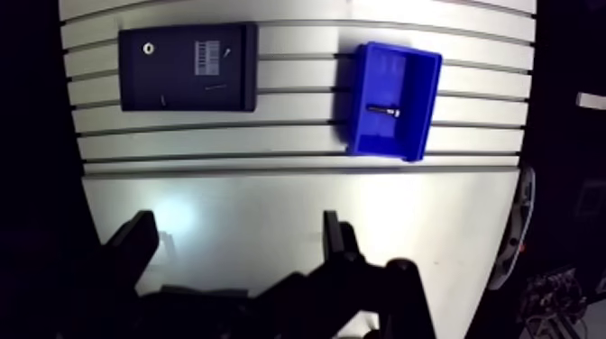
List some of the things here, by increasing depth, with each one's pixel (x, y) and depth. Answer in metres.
1. blue plastic bin: [395, 89], 0.495 m
2. metal bolt: [393, 112], 0.500 m

